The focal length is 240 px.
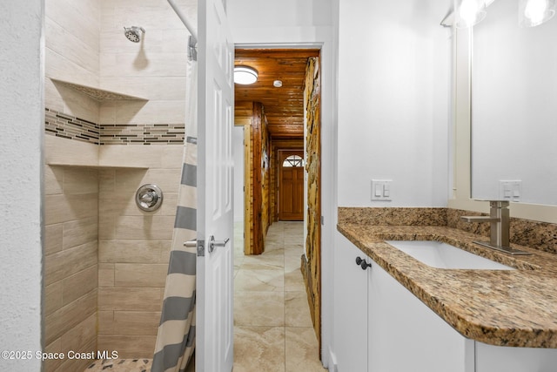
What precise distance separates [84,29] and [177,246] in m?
1.44

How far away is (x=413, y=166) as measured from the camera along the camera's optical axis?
4.77 feet

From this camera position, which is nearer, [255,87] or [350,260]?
[350,260]

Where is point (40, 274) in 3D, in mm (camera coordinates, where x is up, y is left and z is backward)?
(-165, 443, -448)

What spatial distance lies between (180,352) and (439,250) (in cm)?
146

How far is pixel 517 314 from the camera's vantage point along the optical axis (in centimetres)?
43

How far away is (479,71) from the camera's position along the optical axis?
124 centimetres

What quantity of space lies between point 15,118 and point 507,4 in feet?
5.70

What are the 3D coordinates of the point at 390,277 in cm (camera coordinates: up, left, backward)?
(-28, -34, -74)

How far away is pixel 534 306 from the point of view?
47 cm

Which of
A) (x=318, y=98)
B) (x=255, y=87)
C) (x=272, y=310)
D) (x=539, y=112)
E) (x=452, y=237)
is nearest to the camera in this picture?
(x=539, y=112)

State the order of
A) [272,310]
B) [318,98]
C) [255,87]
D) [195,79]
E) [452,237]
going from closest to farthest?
[452,237]
[195,79]
[318,98]
[272,310]
[255,87]

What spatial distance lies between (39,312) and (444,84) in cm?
194

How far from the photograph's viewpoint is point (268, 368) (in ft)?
5.08

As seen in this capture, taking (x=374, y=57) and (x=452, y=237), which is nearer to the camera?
(x=452, y=237)

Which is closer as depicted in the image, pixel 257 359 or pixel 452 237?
pixel 452 237

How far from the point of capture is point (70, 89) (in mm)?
1380

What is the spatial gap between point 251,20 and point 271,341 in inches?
88.8

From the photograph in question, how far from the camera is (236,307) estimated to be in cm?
225

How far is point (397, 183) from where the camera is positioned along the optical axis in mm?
1457

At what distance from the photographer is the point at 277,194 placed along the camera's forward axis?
772 centimetres

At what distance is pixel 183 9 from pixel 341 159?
1.44 metres

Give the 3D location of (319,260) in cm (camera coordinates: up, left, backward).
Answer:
(-50, -28, -163)
